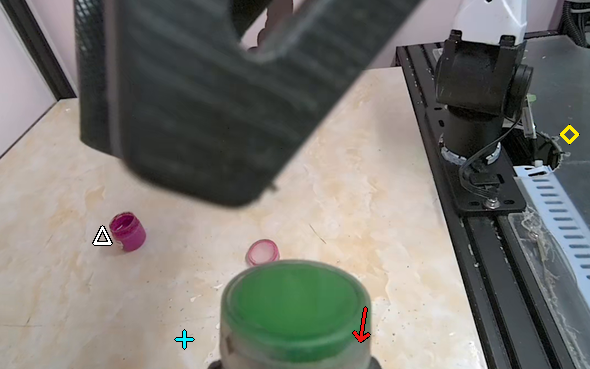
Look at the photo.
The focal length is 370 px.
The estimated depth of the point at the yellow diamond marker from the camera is 48.6 cm.
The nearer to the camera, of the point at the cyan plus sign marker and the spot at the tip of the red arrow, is the spot at the tip of the red arrow.
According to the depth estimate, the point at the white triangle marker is 46.7 cm from the camera.
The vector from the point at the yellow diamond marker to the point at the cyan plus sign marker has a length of 51.7 cm.
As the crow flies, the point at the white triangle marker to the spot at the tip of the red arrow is 47.0 cm.
